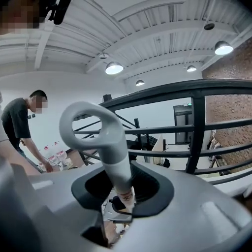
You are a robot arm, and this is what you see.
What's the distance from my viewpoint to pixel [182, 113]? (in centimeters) Its depth is about 464 centimeters.
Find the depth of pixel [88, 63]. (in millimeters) The depth is 2231 millimeters.
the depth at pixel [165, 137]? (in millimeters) Roughly 5417 millimeters.
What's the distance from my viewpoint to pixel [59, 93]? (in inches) 67 inches or so.
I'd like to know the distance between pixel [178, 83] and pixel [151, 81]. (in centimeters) ~553 centimeters
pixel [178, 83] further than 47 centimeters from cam No.
